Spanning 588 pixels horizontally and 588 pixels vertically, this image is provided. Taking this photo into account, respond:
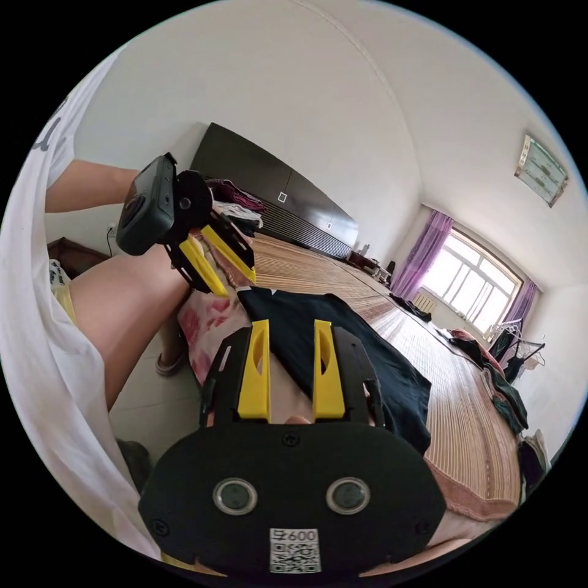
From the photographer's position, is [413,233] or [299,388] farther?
[413,233]

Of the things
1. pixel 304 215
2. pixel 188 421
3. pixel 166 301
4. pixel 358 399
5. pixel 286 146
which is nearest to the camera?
pixel 358 399

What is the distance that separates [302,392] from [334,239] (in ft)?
8.197

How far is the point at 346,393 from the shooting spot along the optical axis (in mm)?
64

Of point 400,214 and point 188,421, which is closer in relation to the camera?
point 188,421

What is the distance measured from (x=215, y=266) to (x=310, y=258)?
89.4 cm

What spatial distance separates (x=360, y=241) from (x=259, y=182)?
2.359 metres

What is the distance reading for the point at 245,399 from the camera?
0.063m

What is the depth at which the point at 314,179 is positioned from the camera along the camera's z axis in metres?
1.684

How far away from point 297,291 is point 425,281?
5.281m

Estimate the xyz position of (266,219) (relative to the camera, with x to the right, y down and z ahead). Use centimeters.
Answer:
(-23.6, -78.0, 154.7)

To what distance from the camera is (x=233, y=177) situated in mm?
1122

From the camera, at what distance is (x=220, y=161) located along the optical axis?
3.218 feet

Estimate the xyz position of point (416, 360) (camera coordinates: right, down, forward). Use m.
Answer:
(0.474, 0.225, 0.528)

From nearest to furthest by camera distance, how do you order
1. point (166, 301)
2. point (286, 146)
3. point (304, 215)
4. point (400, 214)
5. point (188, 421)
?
point (166, 301)
point (188, 421)
point (286, 146)
point (304, 215)
point (400, 214)

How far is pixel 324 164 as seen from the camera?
1.620m

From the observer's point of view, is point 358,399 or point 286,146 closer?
point 358,399

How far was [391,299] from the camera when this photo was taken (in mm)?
1464

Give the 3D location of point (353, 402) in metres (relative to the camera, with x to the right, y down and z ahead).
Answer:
(0.025, 0.041, 0.060)

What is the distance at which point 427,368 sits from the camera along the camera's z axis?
1.661ft

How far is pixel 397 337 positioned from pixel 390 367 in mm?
341

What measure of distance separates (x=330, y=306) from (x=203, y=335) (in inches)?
14.38

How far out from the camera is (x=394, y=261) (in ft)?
14.997
